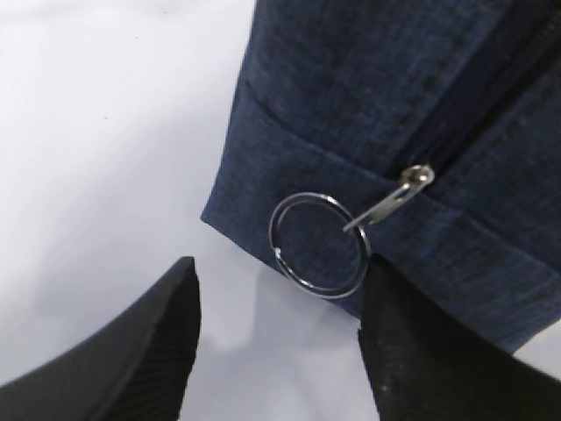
Operator: For the next grasp on the zipper, shift left or shift right?
Robot: Right
